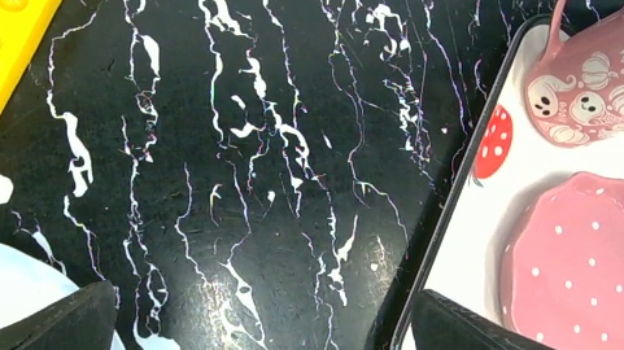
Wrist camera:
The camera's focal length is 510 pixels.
Query: If arms enter from the left and right edges of the photo and the nearer arm always does the grasp, should the right arm take the pink mug?
Result: Yes.
Query: If the next step is backing off from the pink mug, which way, left or right in the camera image, should the gripper head?
Result: Left.
Query: Compared with the right side of the image, does the left side show more or less of the strawberry tray at x=510, y=165?
Result: Less.
